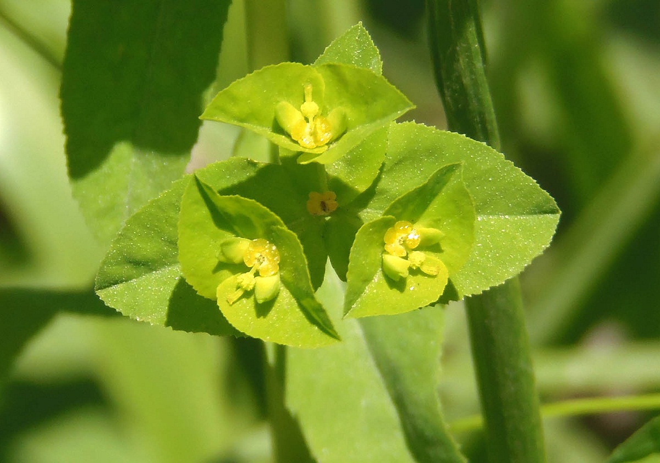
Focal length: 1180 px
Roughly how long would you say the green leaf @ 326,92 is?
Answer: 1.2 cm
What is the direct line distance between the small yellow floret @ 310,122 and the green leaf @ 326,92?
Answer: 0.2 cm
